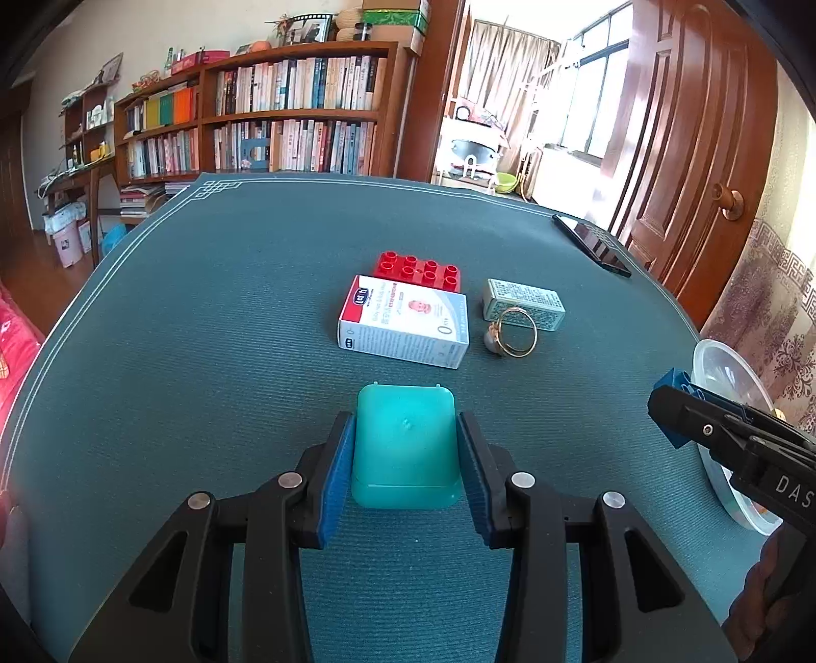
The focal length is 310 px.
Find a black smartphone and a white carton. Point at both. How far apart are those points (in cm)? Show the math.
Black smartphone: at (582, 233), depth ≈ 42.5 cm
White carton: at (389, 319), depth ≈ 17.8 cm
Difference in the image plane ≈ 33.6 cm
Depth difference = 42.5 - 17.8 = 24.7 cm
Distance = √(difference in the image plane² + depth difference²) = √(33.6² + 24.7²) = 41.7 cm
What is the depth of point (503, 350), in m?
0.198
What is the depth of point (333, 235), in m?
0.292
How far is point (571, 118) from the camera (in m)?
2.682
